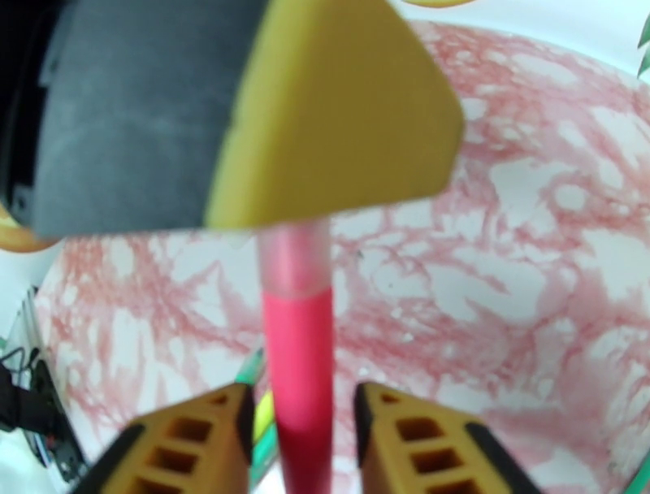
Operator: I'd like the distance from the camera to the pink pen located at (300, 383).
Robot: about 7.2 cm
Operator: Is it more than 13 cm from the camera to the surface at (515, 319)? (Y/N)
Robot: Y
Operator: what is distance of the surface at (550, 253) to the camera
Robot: about 19.0 cm
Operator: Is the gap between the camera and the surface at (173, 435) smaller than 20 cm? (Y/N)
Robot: Y
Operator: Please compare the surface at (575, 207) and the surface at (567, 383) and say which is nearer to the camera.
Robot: the surface at (567, 383)
